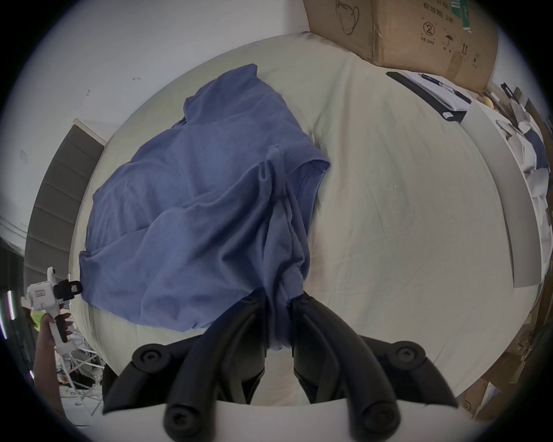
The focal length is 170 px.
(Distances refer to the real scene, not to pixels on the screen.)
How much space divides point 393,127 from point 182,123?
0.346 metres

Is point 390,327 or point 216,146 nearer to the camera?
point 390,327

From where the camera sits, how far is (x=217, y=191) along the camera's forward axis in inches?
6.91

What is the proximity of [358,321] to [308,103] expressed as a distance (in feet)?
0.863

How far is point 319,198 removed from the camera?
0.147 meters

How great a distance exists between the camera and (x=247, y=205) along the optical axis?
144 millimetres

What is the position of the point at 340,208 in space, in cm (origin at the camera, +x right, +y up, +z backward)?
(5.7, 1.1, -14.0)

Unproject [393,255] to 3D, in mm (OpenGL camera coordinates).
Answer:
(100, -30, -117)

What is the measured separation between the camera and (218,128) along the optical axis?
0.205m

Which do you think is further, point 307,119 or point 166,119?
point 166,119

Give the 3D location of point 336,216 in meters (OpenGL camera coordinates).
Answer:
(0.052, 0.004, -0.139)

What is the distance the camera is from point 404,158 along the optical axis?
5.42 inches

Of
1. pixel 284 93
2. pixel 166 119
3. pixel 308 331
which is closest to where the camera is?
pixel 308 331

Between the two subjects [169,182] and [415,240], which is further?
[169,182]

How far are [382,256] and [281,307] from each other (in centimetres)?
9.4

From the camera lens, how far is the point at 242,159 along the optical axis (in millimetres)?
178

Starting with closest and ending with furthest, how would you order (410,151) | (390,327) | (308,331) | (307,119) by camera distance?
1. (308,331)
2. (390,327)
3. (410,151)
4. (307,119)

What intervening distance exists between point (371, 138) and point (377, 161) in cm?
3.4

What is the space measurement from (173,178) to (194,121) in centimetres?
10.6

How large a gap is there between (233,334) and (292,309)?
3.6 centimetres

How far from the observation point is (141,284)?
0.171 meters

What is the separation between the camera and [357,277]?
12.0 centimetres

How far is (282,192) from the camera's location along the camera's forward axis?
14.0 centimetres
